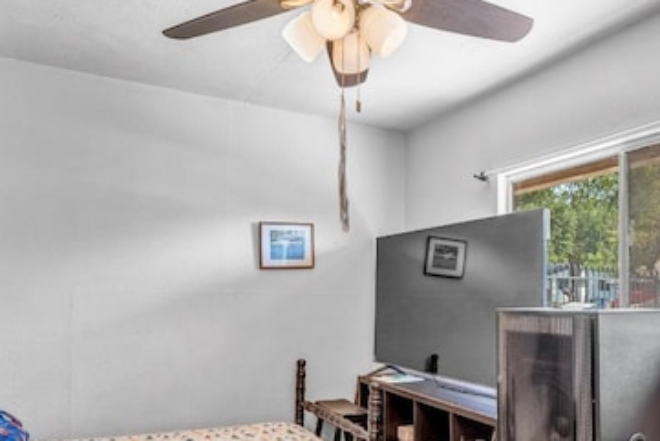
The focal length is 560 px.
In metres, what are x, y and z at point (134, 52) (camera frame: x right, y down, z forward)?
(-1.00, -0.85, 3.08)

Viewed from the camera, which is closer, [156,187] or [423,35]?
[423,35]

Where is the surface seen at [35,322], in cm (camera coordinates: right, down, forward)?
(-160, 57, 314)

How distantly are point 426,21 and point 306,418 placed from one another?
271 cm

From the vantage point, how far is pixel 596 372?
186cm

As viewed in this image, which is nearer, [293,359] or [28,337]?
[28,337]

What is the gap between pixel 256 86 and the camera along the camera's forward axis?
11.4 ft

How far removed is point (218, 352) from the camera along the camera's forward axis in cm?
353

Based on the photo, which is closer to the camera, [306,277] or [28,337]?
[28,337]

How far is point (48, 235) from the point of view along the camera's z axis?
323 cm

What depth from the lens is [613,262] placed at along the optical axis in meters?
2.56

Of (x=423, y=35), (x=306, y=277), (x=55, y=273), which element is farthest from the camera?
(x=306, y=277)

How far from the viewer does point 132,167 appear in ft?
11.4

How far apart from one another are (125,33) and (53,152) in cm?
87

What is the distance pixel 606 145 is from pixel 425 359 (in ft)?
5.15

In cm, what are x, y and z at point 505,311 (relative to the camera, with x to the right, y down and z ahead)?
(73, 38, 224)

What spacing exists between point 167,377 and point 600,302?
2.49 metres

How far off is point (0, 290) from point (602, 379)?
2991 millimetres

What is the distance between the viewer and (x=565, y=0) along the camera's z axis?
7.65 ft

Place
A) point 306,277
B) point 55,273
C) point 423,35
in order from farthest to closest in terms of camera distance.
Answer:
1. point 306,277
2. point 55,273
3. point 423,35

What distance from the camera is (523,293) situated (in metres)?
2.58

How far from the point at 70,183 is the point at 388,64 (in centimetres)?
190

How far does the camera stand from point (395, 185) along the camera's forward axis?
13.9ft
